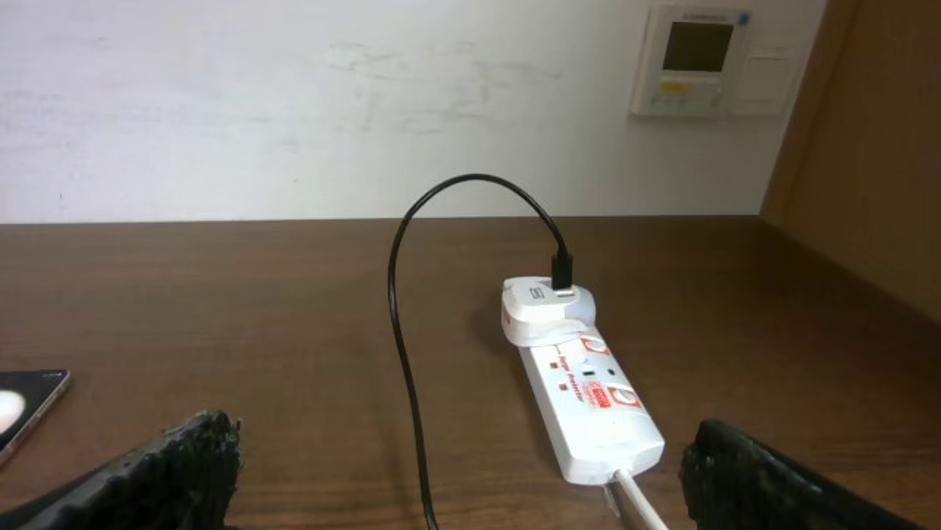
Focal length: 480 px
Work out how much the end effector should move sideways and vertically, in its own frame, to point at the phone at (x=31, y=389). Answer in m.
0.299 m left, then 0.141 m down

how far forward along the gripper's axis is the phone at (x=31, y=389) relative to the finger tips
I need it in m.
~0.185 m

